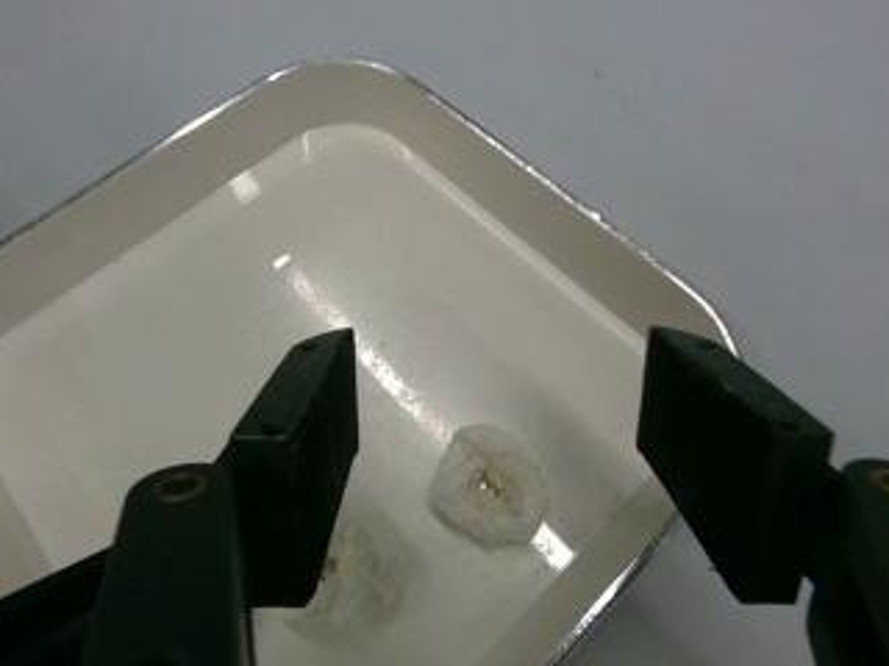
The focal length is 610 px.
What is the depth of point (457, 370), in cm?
14.3
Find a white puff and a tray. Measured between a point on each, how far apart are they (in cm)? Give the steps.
White puff: at (487, 489), depth ~ 12.3 cm
Tray: at (329, 209), depth ~ 16.7 cm
Difference in the image plane ~ 7.7 cm
Depth difference = 16.7 - 12.3 = 4.4 cm
Distance = sqrt(difference in the image plane**2 + depth difference**2) = sqrt(7.7**2 + 4.4**2) = 8.9 cm
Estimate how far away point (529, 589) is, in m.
0.120
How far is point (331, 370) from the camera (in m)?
0.085
